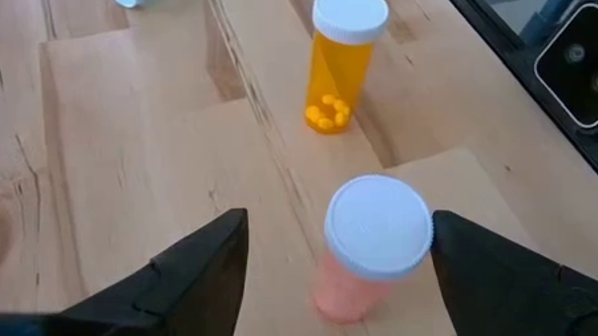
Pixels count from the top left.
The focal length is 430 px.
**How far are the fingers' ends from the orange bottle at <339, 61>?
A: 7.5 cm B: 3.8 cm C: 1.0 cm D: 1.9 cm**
A

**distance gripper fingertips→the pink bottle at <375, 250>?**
0.9 cm

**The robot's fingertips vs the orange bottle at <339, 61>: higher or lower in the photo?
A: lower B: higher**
A

